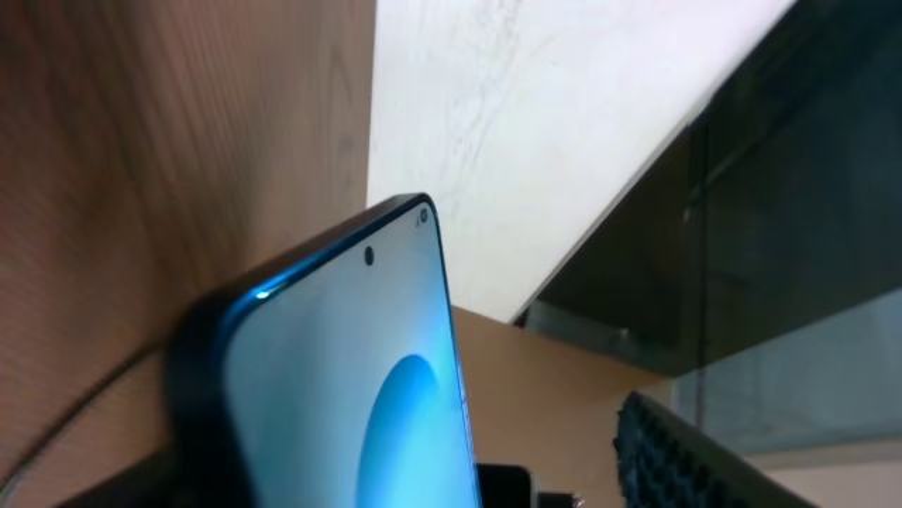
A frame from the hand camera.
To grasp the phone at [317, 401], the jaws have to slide left.
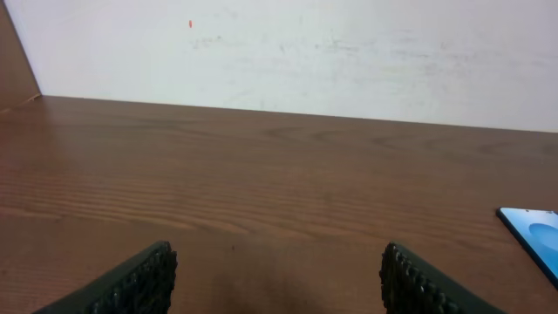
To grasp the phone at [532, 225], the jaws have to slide right.
